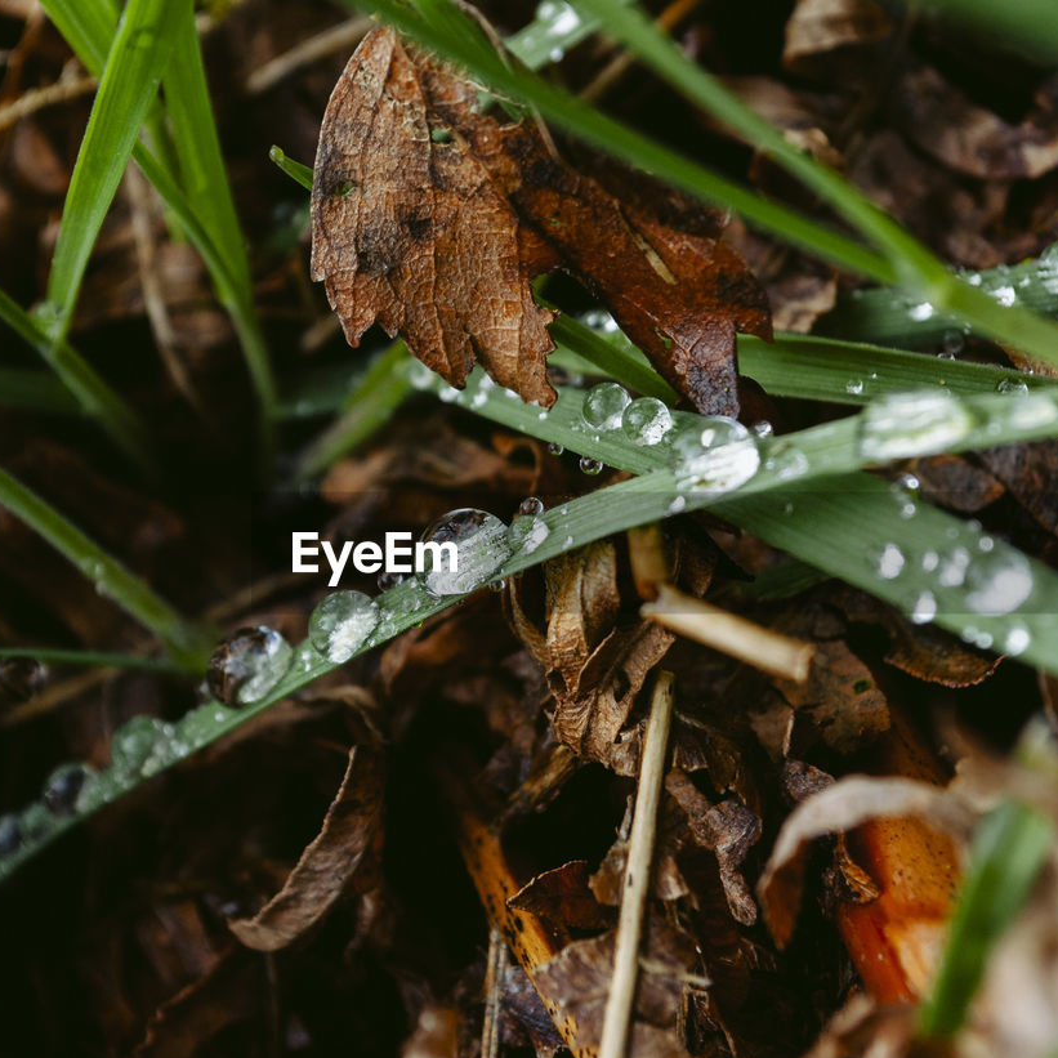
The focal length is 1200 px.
Between the fallen leaf with holes near (499,230) and the small water bead near (913,424), the distance is 1.1 in.
The distance between the lens and the fallen leaf with holes near (499,230) is 2.9 in.
